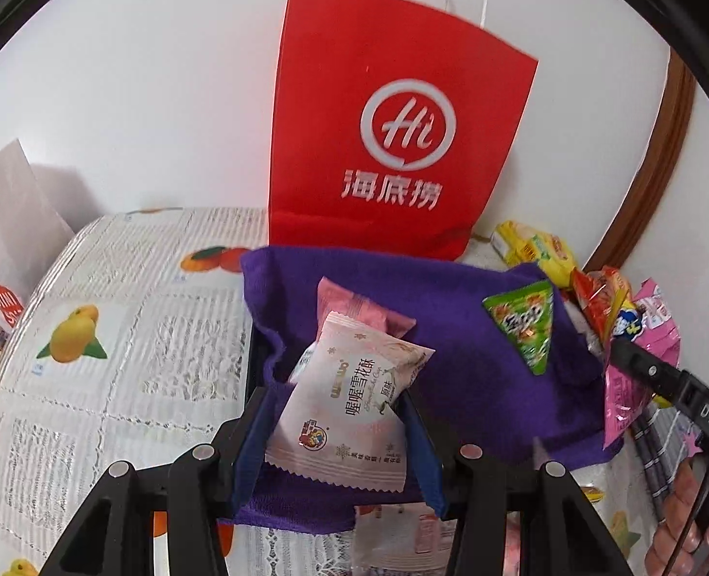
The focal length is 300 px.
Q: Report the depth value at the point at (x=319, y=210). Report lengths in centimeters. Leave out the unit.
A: 27.7
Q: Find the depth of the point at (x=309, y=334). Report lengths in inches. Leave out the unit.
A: 9.0
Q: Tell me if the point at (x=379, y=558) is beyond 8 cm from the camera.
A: yes
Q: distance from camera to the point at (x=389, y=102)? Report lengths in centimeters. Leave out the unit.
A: 21.0
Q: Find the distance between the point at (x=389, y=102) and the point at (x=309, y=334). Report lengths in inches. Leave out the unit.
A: 7.9
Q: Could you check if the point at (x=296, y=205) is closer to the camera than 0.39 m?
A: yes
